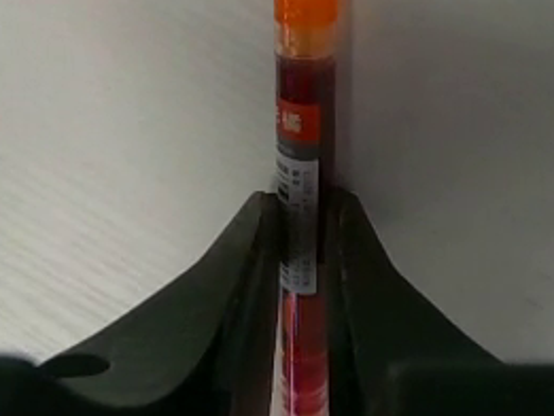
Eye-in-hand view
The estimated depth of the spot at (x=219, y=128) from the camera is 0.150 m.
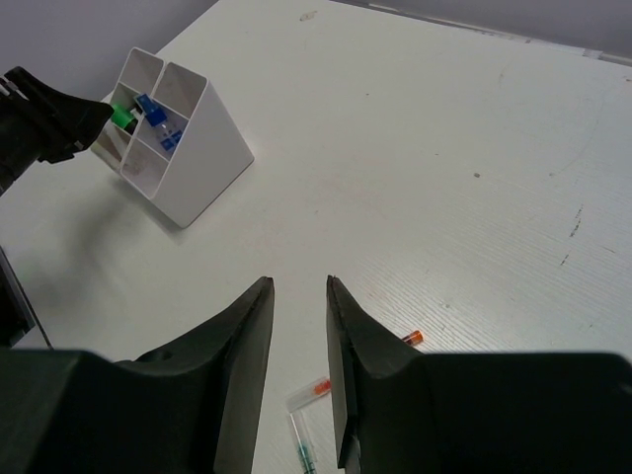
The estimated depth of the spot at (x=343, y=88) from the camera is 0.568 m.
